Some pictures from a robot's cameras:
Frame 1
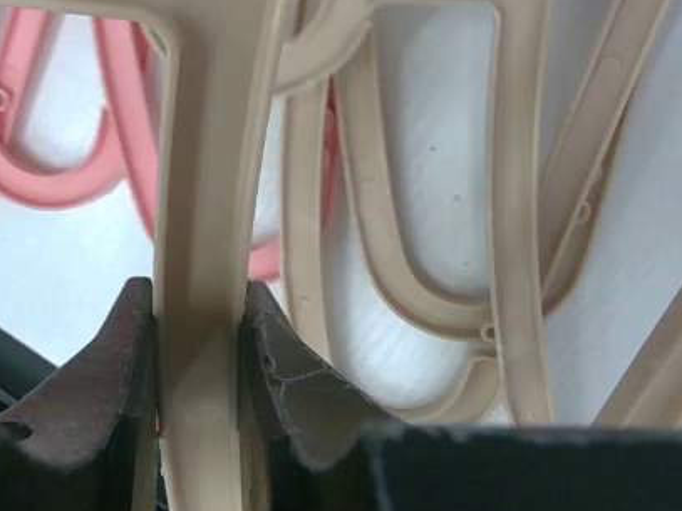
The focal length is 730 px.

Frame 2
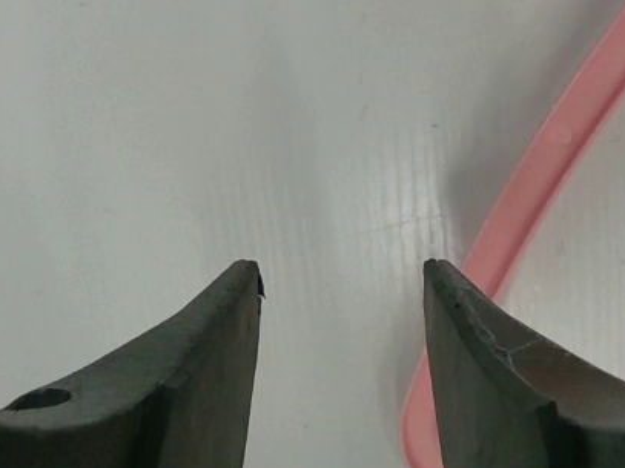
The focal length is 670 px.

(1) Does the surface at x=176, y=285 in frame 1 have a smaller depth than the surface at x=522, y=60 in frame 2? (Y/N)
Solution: Y.
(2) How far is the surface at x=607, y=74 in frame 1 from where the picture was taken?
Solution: 25.6 centimeters.
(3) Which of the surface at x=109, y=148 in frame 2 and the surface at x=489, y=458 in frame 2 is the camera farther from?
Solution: The surface at x=109, y=148 in frame 2.
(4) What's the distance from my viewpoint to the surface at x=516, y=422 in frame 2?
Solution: 6.7 centimeters.
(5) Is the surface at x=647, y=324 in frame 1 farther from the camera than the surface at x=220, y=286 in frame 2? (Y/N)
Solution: Y.
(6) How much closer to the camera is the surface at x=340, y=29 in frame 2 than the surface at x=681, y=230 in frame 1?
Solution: 4.0 centimeters.
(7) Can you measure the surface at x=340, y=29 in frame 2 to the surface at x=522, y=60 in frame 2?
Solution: 6.6 centimeters.
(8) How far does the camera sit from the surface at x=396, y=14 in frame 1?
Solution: 26.5 centimeters.
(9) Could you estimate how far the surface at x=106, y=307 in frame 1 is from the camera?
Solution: 31.0 centimeters.
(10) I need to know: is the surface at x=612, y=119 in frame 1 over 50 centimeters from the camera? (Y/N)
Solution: N.
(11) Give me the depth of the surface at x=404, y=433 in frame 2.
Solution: 25.2 centimeters.
